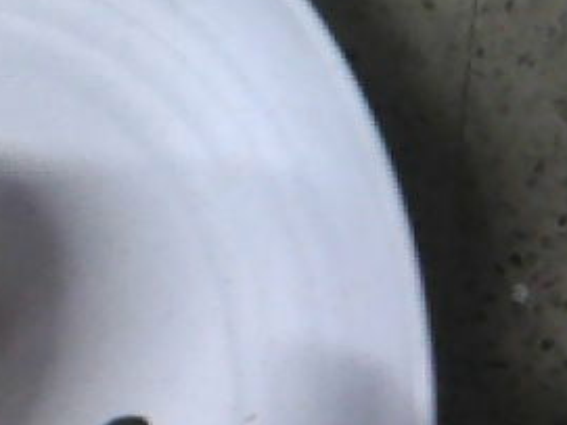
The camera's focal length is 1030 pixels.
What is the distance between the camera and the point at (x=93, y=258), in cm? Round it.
19 centimetres
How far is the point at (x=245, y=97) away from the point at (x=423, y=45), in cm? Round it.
3 centimetres
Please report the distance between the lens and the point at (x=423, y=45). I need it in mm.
176 millimetres
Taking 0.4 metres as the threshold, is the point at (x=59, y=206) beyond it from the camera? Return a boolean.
false
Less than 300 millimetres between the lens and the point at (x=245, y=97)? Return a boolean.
true
